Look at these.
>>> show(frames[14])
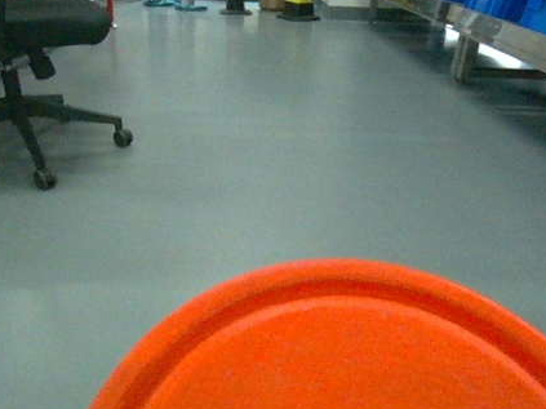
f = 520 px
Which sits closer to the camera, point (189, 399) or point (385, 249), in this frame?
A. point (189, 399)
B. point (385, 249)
A
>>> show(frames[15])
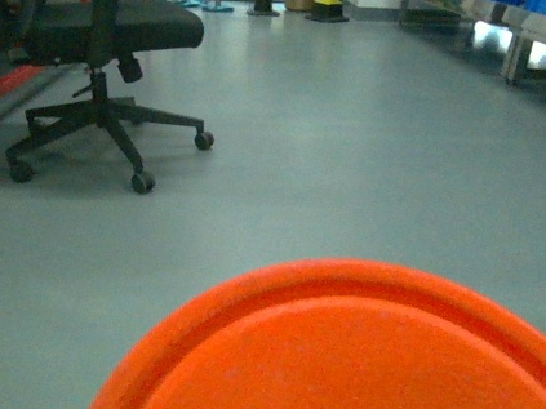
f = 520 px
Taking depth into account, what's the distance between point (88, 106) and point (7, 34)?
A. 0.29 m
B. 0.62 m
A
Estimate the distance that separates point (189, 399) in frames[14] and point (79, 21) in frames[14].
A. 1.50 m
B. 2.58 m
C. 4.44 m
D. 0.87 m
A
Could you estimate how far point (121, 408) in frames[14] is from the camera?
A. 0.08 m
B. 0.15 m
A
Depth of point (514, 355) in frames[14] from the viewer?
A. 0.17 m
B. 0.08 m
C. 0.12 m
B
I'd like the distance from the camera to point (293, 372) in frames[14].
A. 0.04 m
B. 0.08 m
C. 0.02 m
B
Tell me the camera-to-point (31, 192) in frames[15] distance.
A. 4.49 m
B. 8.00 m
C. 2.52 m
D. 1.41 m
D
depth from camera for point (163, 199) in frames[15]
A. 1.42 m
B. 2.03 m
A
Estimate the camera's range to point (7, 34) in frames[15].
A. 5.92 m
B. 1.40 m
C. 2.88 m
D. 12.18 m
B
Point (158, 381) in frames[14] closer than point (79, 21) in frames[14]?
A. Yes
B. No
A
